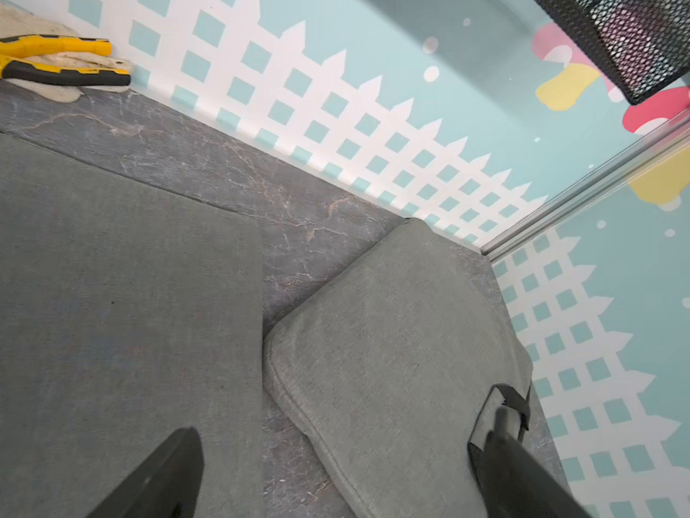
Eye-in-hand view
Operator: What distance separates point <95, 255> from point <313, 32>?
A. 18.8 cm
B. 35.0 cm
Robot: B
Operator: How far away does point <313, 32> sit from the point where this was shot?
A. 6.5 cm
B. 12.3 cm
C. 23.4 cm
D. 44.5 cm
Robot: D
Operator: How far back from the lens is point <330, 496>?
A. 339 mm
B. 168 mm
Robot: A
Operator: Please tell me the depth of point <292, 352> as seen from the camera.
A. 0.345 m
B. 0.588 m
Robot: A
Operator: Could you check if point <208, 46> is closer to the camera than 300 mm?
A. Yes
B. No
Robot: B
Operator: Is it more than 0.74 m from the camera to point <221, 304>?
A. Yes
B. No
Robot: B
